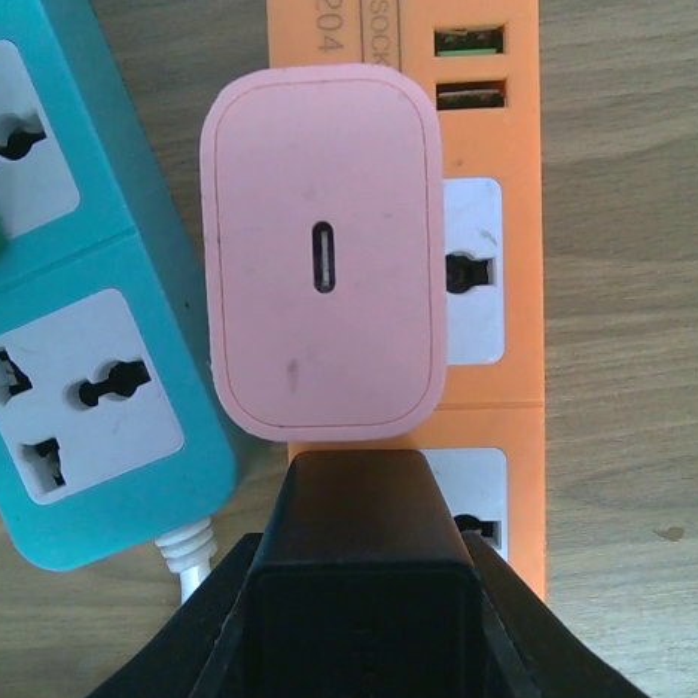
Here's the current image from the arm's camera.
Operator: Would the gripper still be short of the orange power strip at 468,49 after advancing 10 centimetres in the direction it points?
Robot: No.
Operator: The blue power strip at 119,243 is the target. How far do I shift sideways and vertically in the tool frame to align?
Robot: Left by 5 centimetres; up by 4 centimetres.
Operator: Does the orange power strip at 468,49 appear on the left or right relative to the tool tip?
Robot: Right.
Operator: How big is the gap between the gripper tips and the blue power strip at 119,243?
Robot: 7 centimetres.
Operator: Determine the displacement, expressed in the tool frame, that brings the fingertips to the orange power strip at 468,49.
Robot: Right by 2 centimetres; up by 8 centimetres; forward by 5 centimetres.
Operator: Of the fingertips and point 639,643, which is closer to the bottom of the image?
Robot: Point 639,643.
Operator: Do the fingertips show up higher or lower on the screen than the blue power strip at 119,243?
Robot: Lower.
